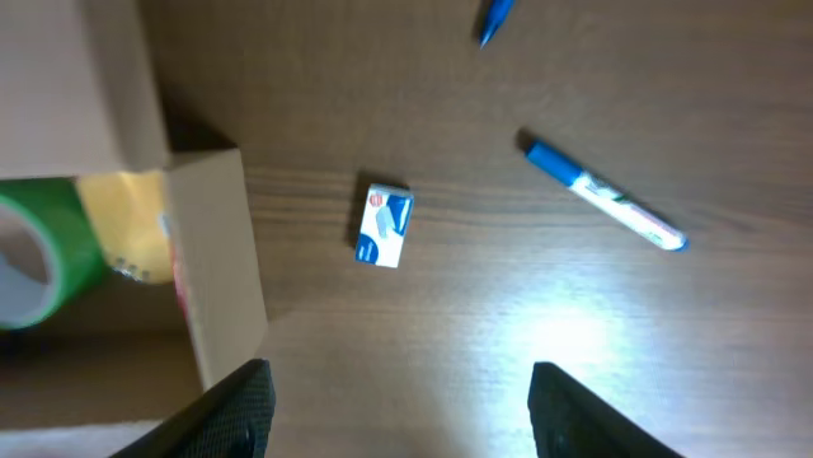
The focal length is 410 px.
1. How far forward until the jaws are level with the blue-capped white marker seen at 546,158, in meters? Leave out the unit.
0.194
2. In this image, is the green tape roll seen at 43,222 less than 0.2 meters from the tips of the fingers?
No.
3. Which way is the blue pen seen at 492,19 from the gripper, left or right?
right
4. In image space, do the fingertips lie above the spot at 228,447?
Yes.
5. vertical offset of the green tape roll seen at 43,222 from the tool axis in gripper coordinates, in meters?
0.024 down
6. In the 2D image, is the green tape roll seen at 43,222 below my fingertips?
No.
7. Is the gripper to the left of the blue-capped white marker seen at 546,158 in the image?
Yes.
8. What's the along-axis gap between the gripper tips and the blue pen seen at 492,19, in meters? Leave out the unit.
0.207
